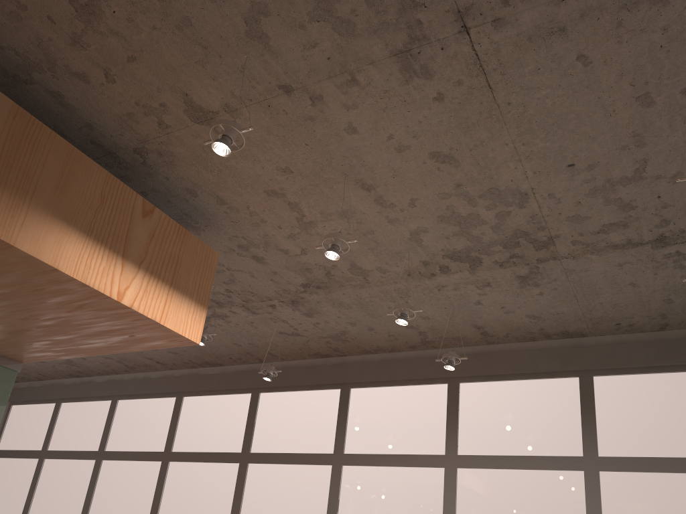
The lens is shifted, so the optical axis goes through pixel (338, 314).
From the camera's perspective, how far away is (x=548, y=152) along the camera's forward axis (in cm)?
267

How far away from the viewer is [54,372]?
7253mm

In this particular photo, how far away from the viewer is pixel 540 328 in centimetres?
446

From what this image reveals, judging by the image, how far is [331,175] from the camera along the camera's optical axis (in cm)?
300

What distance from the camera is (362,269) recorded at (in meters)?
3.90

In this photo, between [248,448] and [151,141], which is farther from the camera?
[248,448]

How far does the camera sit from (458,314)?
4.38m

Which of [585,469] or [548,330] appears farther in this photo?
[548,330]

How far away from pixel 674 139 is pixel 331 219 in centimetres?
172

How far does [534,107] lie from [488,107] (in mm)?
182

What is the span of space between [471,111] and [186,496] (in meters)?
4.68

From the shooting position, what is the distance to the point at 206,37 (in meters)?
2.28

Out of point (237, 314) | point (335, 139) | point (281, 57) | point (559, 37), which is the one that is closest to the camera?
point (559, 37)

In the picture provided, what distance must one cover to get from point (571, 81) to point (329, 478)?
3765 mm

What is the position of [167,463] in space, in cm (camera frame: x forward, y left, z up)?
(606, 176, -153)

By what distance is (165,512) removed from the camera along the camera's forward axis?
5827 millimetres

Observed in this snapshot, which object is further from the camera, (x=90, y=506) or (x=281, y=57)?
(x=90, y=506)

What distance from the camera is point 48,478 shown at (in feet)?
22.6

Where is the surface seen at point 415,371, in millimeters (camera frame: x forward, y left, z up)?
(5047, -657, -490)

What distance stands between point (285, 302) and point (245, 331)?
0.84m

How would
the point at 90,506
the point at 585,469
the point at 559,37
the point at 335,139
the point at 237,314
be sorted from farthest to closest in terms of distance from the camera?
the point at 90,506
the point at 237,314
the point at 585,469
the point at 335,139
the point at 559,37

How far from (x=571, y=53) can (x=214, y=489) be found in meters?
4.82

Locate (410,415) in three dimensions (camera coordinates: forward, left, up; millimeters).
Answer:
(4953, -605, -852)
